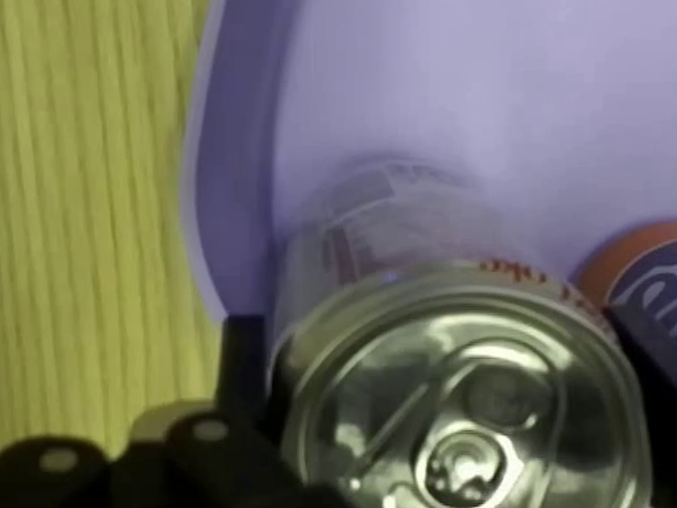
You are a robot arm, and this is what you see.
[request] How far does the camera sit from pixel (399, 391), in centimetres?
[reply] 14.7 centimetres
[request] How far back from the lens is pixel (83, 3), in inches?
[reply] 9.2 inches
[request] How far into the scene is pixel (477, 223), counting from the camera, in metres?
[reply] 0.181 metres
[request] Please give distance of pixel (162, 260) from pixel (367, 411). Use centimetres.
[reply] 11.2 centimetres
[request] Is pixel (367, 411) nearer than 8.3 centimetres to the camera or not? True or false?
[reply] false
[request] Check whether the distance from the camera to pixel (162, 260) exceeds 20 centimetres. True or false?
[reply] true
